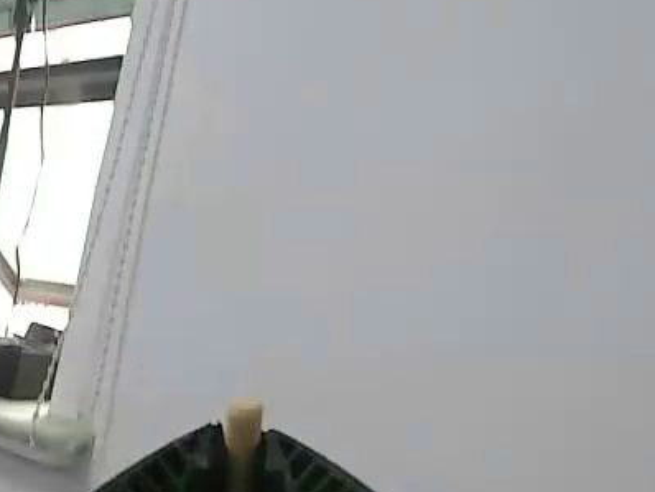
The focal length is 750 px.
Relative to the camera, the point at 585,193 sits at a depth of 0.43 meters.
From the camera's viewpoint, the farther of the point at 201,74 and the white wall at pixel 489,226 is the point at 201,74.
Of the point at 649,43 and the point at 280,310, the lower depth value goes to the point at 649,43.
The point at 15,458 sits 0.59 meters from the camera.
